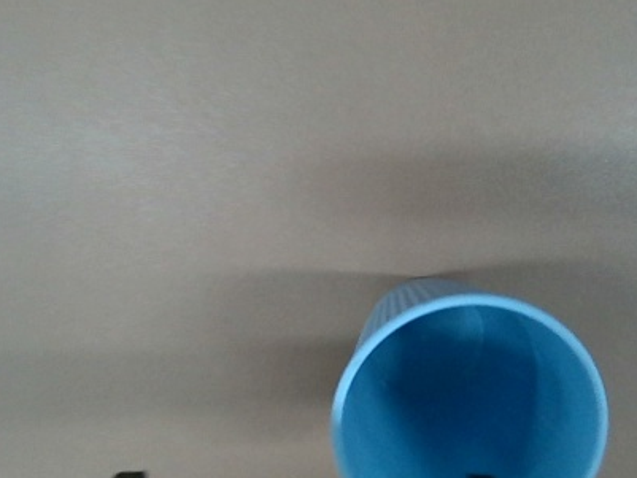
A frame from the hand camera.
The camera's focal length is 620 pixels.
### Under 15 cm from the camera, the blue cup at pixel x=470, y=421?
no

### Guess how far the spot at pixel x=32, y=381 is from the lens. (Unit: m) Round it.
0.28 m

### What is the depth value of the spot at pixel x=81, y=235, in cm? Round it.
27 cm

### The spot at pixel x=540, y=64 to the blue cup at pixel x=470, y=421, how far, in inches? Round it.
6 in

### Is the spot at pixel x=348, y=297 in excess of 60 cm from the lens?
no

